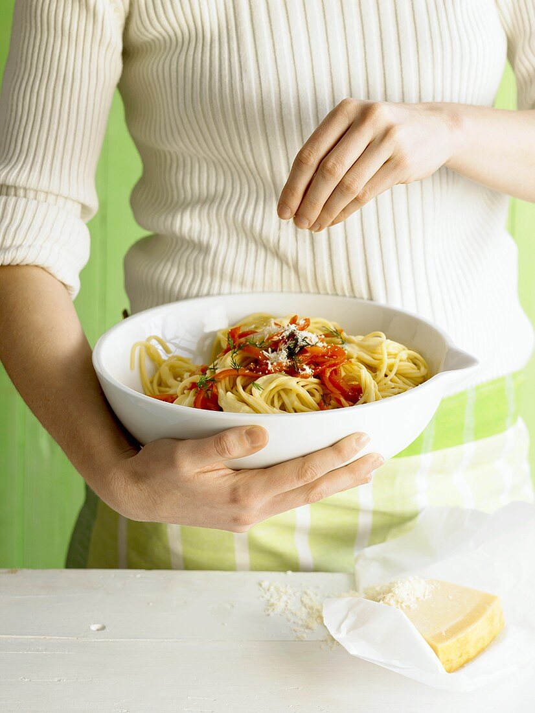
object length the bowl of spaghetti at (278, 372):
29.3 centimeters
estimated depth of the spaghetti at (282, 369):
91.5 centimeters
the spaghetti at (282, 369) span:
23.0 centimeters
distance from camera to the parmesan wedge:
90.9 centimeters
